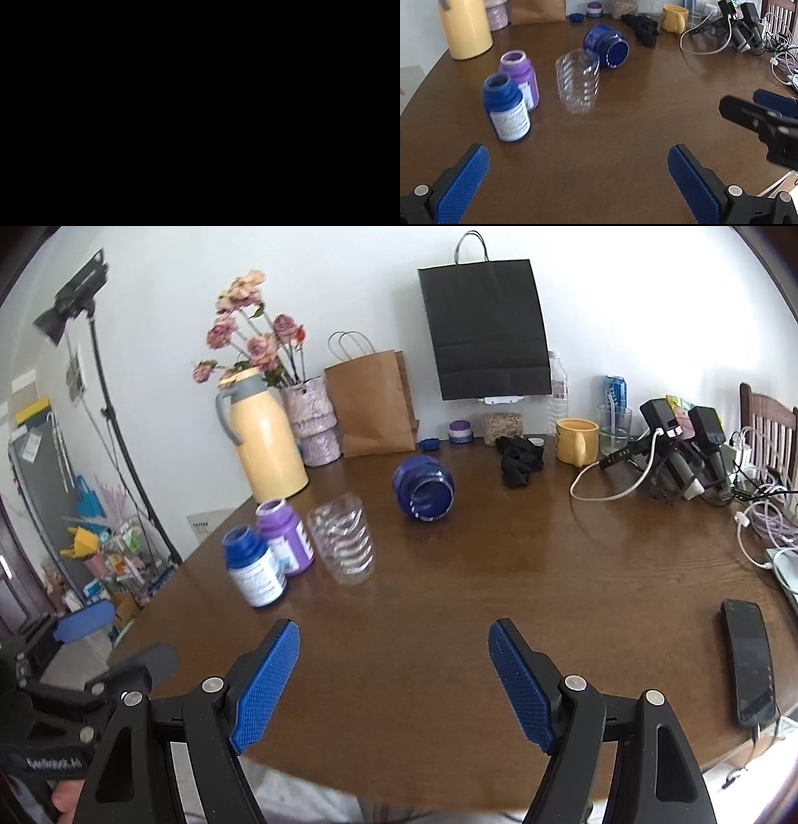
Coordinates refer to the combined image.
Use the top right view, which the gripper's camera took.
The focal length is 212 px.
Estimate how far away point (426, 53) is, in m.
0.833
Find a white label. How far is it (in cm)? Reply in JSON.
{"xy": [509, 114], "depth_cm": 28.1}
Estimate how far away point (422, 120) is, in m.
0.348
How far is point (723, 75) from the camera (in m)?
0.448
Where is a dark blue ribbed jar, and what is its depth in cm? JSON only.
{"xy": [606, 44], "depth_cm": 43.2}
